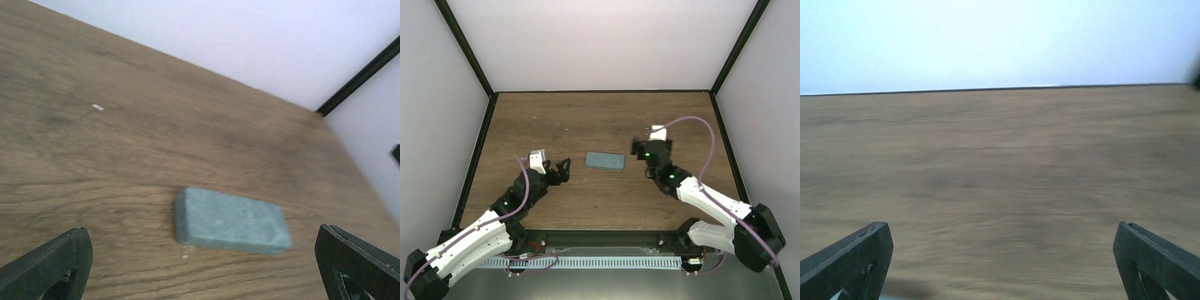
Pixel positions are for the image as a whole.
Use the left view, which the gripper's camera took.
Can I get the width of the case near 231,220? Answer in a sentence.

Side to side, the width of the case near 231,220 is about 7.0 centimeters.

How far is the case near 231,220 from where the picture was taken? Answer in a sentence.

The case near 231,220 appears at a camera distance of 30.4 centimeters.

